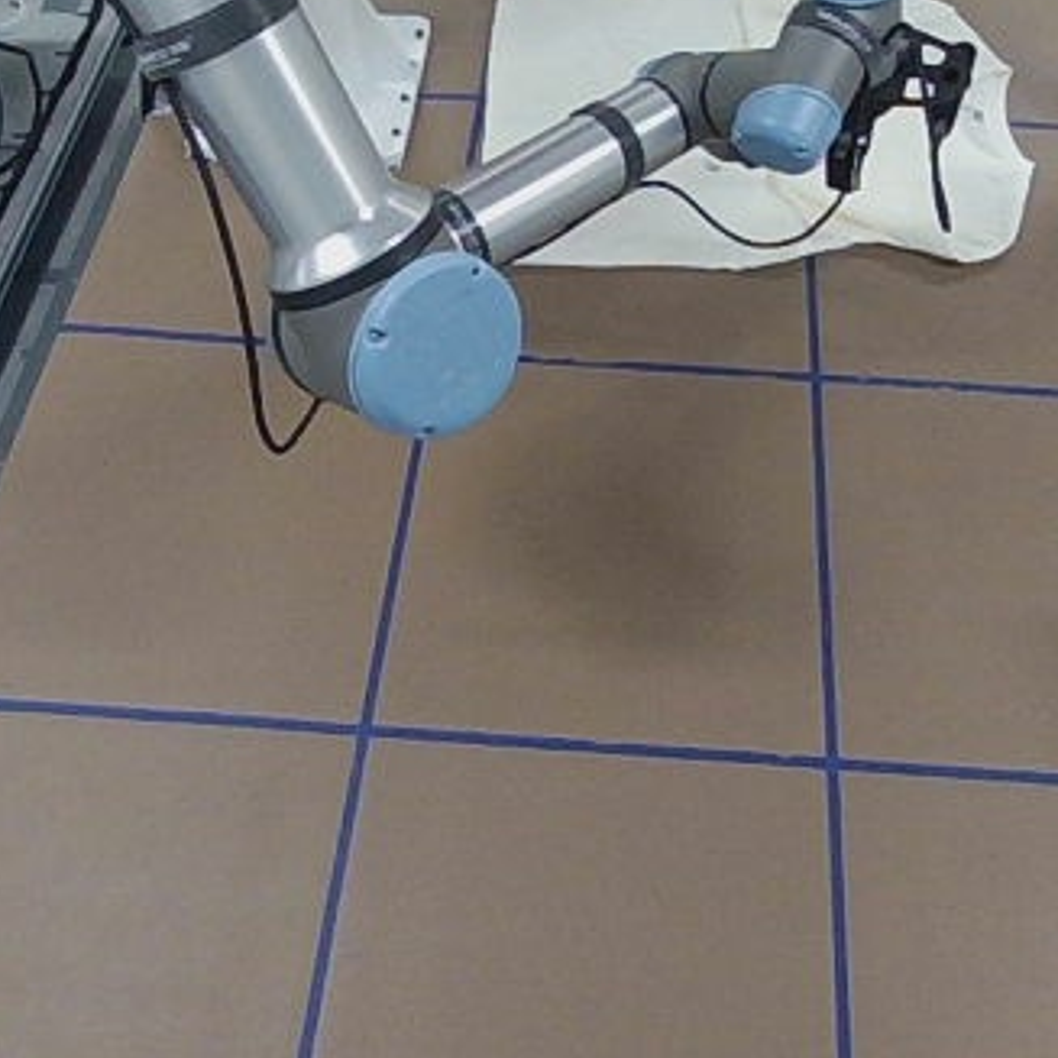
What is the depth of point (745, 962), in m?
0.92
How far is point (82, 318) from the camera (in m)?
1.28
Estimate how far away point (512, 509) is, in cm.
114.7
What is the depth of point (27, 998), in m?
0.91
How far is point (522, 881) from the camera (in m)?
0.95
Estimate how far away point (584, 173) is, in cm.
95.0
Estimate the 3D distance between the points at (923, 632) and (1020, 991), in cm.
29.4
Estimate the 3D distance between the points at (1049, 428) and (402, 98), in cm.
83.7
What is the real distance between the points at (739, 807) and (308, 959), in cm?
35.9
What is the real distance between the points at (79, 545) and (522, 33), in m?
0.85
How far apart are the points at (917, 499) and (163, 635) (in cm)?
71.4
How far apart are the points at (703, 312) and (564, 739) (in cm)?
49.1
